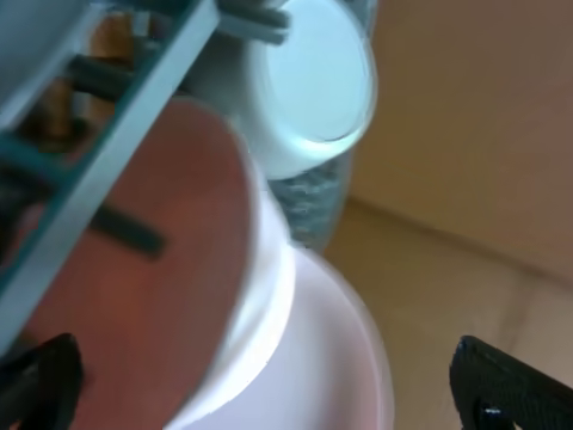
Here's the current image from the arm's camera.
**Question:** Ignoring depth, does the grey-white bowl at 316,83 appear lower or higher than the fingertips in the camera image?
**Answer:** higher

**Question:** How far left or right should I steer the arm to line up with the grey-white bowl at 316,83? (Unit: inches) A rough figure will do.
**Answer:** right 1

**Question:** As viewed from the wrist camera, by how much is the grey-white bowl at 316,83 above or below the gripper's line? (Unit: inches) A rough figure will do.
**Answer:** up 2

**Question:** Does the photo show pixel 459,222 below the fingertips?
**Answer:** no

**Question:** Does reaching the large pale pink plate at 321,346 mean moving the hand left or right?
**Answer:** right

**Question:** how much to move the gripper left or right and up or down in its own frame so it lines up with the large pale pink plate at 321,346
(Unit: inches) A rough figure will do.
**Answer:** right 1, then down 4

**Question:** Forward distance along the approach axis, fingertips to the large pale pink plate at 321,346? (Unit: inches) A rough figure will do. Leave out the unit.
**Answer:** 4

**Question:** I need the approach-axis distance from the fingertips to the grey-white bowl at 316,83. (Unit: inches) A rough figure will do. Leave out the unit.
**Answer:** 6

